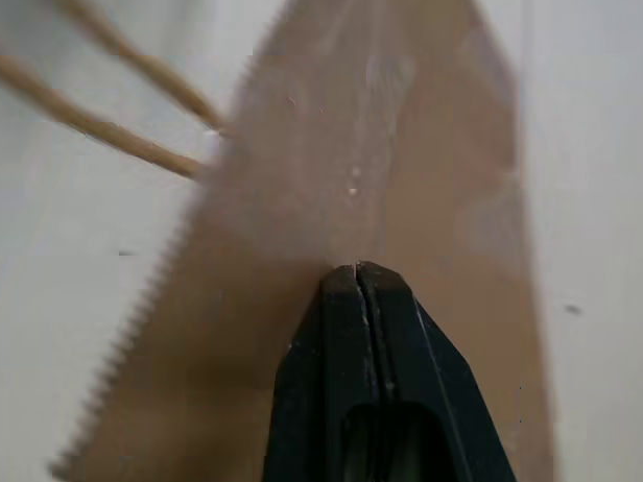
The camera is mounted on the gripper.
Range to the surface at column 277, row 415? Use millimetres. Approx. 60 millimetres.
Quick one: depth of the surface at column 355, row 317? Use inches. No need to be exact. Approx. 3 inches.
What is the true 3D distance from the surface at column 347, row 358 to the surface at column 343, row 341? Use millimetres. Approx. 3 millimetres.
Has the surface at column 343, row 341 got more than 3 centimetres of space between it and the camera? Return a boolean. True
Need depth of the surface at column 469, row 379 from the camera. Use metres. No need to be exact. Approx. 0.06 metres.
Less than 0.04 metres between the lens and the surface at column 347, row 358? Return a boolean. False
